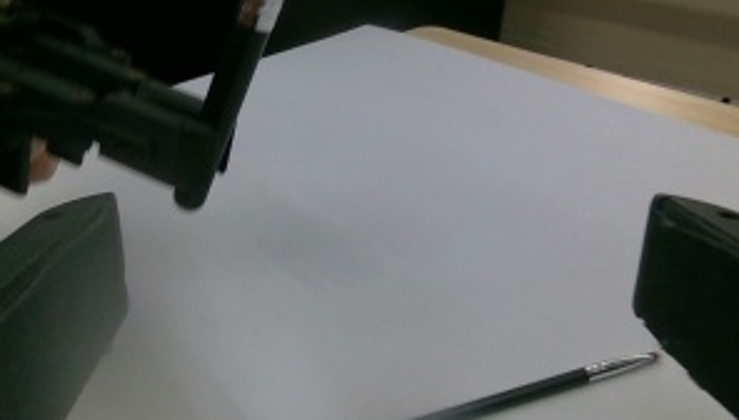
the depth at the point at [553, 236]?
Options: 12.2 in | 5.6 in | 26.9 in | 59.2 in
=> 12.2 in
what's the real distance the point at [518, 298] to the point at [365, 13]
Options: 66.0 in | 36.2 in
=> 36.2 in
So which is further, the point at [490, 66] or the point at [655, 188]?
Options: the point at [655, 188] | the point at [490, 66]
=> the point at [490, 66]
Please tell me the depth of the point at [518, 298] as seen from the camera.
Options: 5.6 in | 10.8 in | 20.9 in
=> 10.8 in
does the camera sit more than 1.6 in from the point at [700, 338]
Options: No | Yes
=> Yes
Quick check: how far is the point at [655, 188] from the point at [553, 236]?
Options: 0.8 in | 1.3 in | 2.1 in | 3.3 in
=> 3.3 in
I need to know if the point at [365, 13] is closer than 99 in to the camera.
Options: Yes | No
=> Yes
